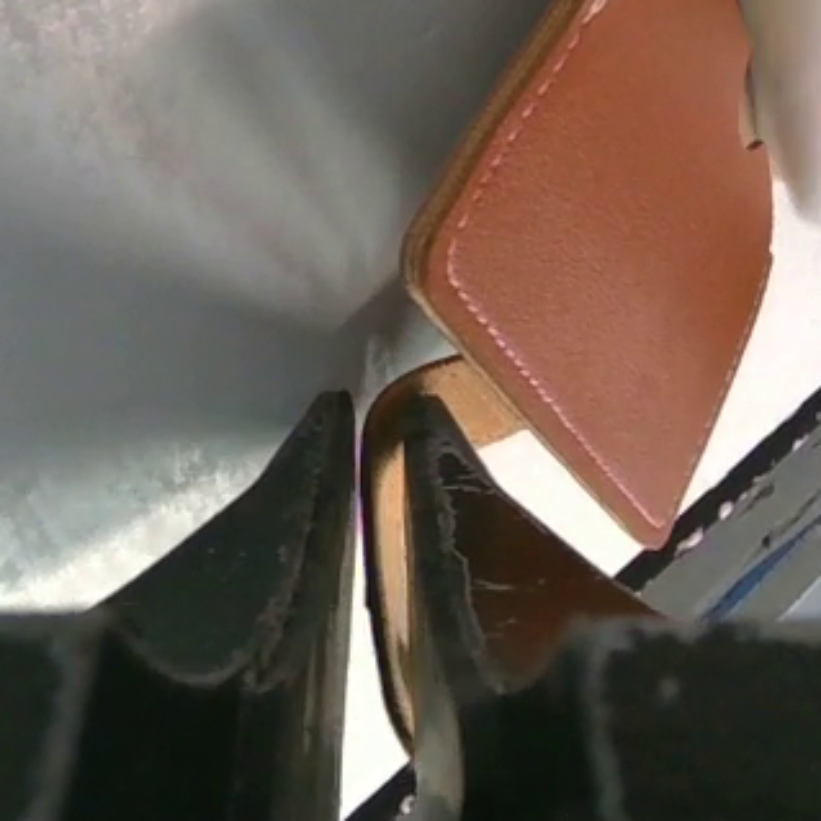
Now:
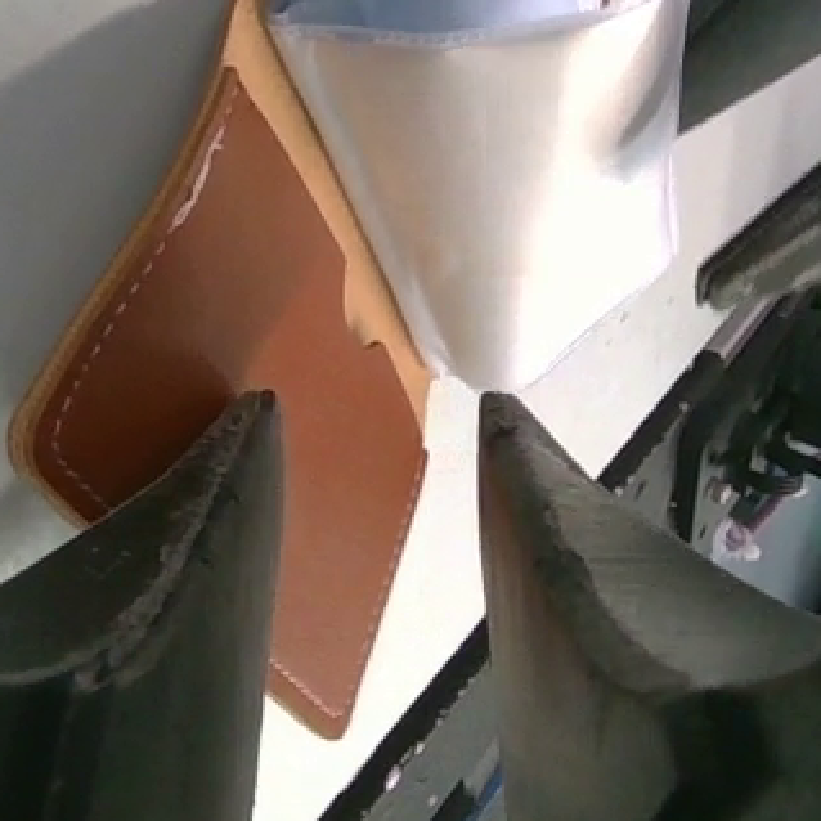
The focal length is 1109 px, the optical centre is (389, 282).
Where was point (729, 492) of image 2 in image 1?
out of view
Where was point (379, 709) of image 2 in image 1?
hidden
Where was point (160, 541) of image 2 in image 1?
on the gripper
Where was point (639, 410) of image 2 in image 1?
out of view
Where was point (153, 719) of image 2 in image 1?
on the gripper
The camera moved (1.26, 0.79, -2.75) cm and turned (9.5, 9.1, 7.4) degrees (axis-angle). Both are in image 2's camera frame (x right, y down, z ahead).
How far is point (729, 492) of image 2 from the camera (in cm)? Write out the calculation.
Match in image 1: out of view, so can't triangulate
Estimated depth ~ 43.9 cm
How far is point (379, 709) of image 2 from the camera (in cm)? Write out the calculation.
Match in image 1: hidden, so can't triangulate
Estimated depth ~ 26.8 cm
